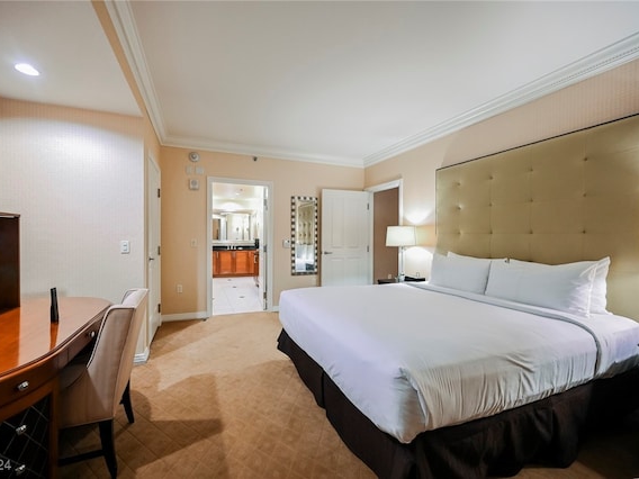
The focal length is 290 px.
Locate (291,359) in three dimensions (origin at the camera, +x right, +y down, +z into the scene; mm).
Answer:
(-266, 1115, 2650)

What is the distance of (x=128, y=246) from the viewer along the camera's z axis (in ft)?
8.52

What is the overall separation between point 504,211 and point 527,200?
0.70ft

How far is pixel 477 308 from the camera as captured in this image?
221cm

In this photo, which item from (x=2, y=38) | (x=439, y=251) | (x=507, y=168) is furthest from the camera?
(x=439, y=251)

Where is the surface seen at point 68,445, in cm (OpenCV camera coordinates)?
(-153, 125, 167)

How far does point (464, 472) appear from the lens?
4.55 feet

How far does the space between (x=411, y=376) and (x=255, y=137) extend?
3.71 metres

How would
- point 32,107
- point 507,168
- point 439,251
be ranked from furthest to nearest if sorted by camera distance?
point 439,251 → point 507,168 → point 32,107

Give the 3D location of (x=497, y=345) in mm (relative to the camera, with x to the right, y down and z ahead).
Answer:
(916, 549, 1516)

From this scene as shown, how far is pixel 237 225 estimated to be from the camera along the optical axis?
10101 millimetres

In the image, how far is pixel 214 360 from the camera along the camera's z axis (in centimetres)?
287

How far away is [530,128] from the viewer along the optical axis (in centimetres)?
277

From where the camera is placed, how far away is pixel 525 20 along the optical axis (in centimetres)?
189

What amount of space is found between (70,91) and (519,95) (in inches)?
152

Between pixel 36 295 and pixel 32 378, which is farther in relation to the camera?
pixel 36 295

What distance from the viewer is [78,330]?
143 centimetres

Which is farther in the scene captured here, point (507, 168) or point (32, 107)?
point (507, 168)

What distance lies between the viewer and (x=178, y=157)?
4.04 metres

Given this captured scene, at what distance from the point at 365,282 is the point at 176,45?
4.30 m

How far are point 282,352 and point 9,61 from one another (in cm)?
301

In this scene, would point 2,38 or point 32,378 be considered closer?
point 32,378

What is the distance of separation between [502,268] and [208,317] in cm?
379
